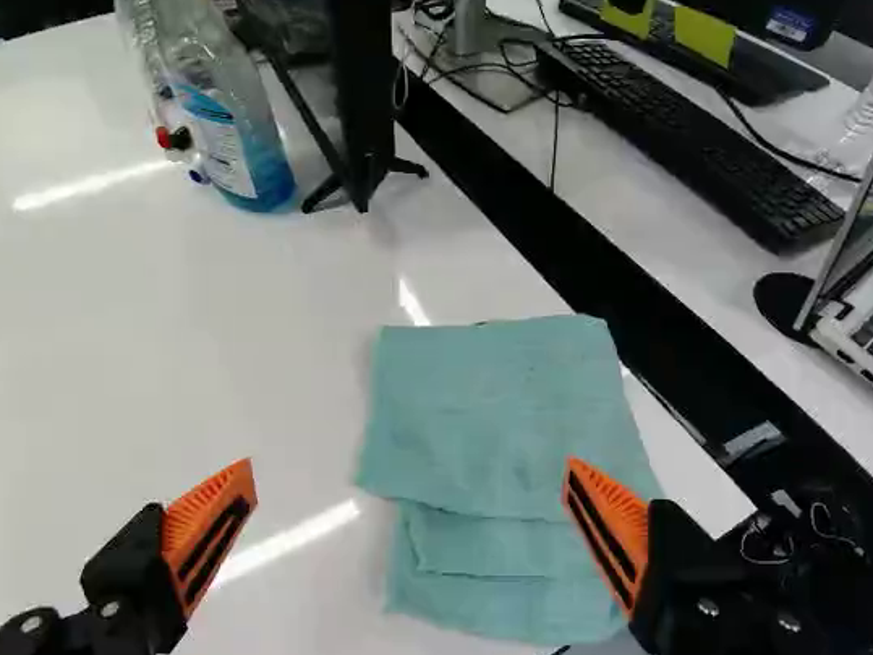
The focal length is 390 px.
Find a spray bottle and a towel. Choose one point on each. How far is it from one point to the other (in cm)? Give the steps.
Spray bottle: pixel (251, 143), depth ~ 36.2 cm
Towel: pixel (494, 417), depth ~ 26.3 cm
Difference in the image plane ~ 32.1 cm
Depth difference = 36.2 - 26.3 = 9.9 cm
Total distance = sqrt(difference in the image plane**2 + depth difference**2) = sqrt(32.1**2 + 9.9**2) = 33.6 cm
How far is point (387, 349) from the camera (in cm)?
30.3
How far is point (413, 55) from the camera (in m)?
0.594
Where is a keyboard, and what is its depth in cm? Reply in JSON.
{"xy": [697, 143], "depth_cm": 42.9}
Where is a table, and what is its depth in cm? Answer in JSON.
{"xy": [112, 352], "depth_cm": 32.9}
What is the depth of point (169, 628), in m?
0.118
